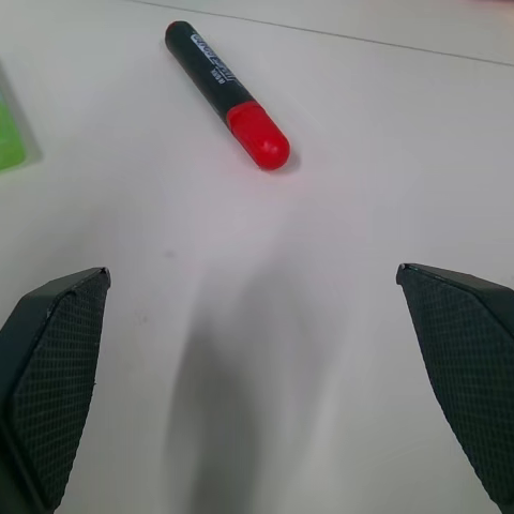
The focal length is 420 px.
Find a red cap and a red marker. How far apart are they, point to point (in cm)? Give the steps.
Red cap: pixel (251, 123), depth ~ 18.3 cm
Red marker: pixel (231, 101), depth ~ 19.2 cm
Offset in the image plane ~ 1.5 cm
Depth offset = 19.2 - 18.3 = 0.9 cm
Straight-line distance = sqrt(offset in the image plane**2 + depth offset**2) = sqrt(1.5**2 + 0.9**2) = 1.7 cm
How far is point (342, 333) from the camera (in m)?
0.135
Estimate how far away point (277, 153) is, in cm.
17.6
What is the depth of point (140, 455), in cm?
10.9
